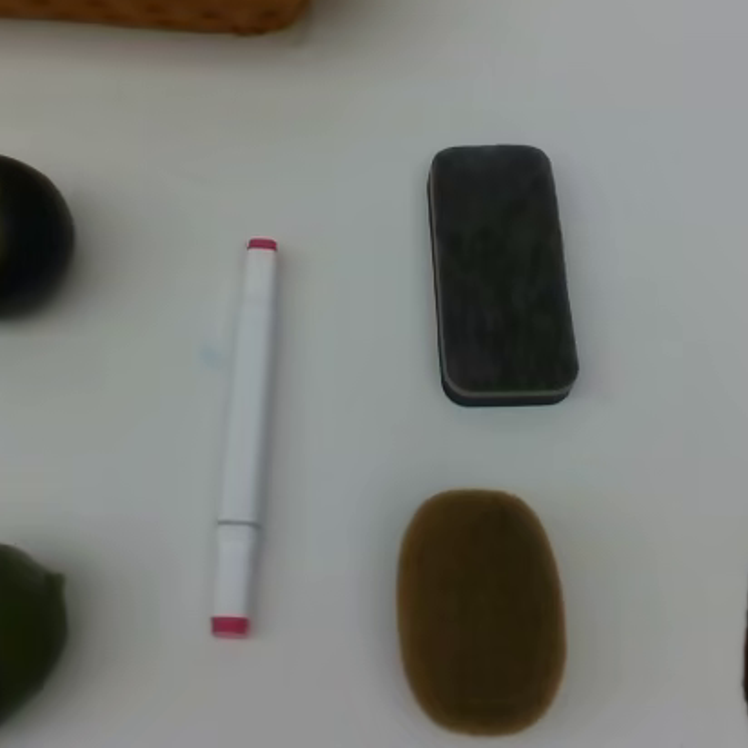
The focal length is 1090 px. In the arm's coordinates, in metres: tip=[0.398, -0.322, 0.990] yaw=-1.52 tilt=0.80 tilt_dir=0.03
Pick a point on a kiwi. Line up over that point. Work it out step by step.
Kiwi: pixel (480, 609)
Spot straight below the gripper: (333, 735)
Gap right in the image ≈ 0.046 m
Gap up in the image ≈ 0.034 m
Image right, in the arm's axes = (cos(yaw), sin(yaw)) = (cos(-1.52), sin(-1.52)) = (0.051, -0.999)
Image up, in the arm's axes = (-sin(yaw), cos(yaw)) = (0.999, 0.051)
Move = gap right × image right + gap up × image up = 0.046 × (0.051, -0.999) + 0.034 × (0.999, 0.051) = (0.036, -0.044) m
New position = tip + move = (0.398, -0.322) + (0.036, -0.044) = (0.434, -0.366) m
Distance to move = √(0.036² + (-0.044)²) = 0.057 m
Lined up before the move (within 0.02 m)? 0.057 ≥ 0.02, so no
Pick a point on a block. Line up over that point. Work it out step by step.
Block: pixel (498, 271)
Spot straight below the gripper: (333, 735)
Gap right in the image ≈ 0.066 m
Gap up in the image ≈ 0.166 m
Image right, in the arm's axes = (cos(yaw), sin(yaw)) = (cos(-1.52), sin(-1.52)) = (0.051, -0.999)
Image up, in the arm's axes = (-sin(yaw), cos(yaw)) = (0.999, 0.051)
Move = gap right × image right + gap up × image up = 0.066 × (0.051, -0.999) + 0.166 × (0.999, 0.051) = (0.169, -0.057) m
New position = tip + move = (0.398, -0.322) + (0.169, -0.057) = (0.567, -0.379) m
Distance to move = √(0.169² + (-0.057)²) = 0.178 m
Lined up before the move (within 0.02 m)? 0.178 ≥ 0.02, so no
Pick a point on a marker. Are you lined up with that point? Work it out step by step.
Marker: pixel (240, 431)
Spot straight below the gripper: (333, 735)
Gap right in the image ≈ -0.033 m
Gap up in the image ≈ 0.104 m
Image right, in the arm's axes = (cos(yaw), sin(yaw)) = (cos(-1.52), sin(-1.52)) = (0.051, -0.999)
Image up, in the arm's axes = (-sin(yaw), cos(yaw)) = (0.999, 0.051)
Move = gap right × image right + gap up × image up = -0.033 × (0.051, -0.999) + 0.104 × (0.999, 0.051) = (0.102, 0.038) m
New position = tip + move = (0.398, -0.322) + (0.102, 0.038) = (0.500, -0.284) m
Distance to move = √(0.102² + 0.038²) = 0.109 m
Lined up (within 0.02 m)? 0.109 ≥ 0.02, so no
